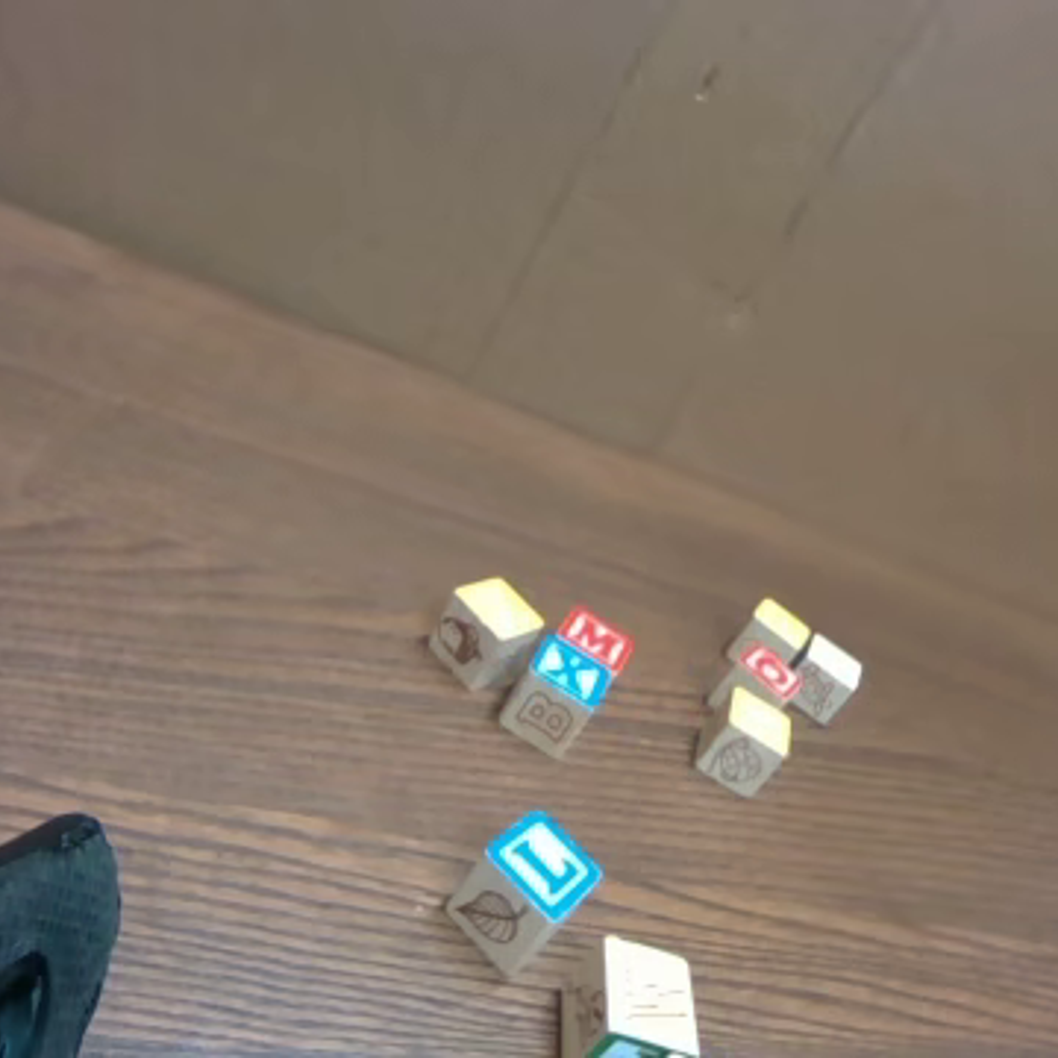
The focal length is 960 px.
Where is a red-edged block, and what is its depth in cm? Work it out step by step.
Position in the image: (589, 633)
Opposite edges: (567, 616), (627, 659)
Apparent size = √((627 − 567)² + (659 − 616)²) = 74 px
Physical size ≈ 3.1 cm
Distance from the camera = focal length × physical size / apparent size = 960 × 3.1 / 74 = 40.2 cm
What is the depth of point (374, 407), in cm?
53.6
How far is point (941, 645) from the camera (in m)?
0.68
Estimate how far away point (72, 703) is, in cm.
28.7
